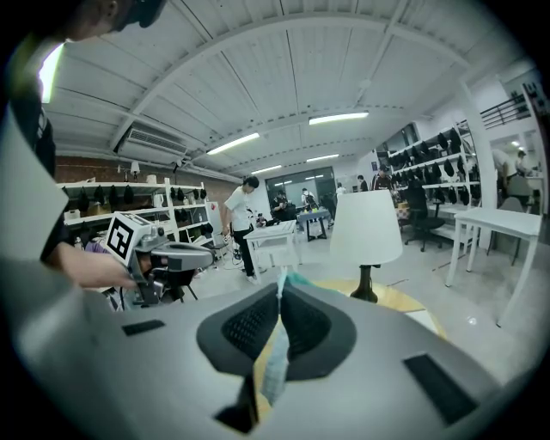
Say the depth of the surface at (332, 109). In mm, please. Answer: It's about 2195mm away.
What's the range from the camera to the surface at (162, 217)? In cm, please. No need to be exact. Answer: The surface at (162, 217) sits about 212cm away.
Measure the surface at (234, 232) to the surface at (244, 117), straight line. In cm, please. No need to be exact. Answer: The distance is about 225cm.
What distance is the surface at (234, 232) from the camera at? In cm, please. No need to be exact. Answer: Depth: 178cm.
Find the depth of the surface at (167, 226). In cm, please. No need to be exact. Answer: That's 188cm.
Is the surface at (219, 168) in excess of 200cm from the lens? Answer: yes
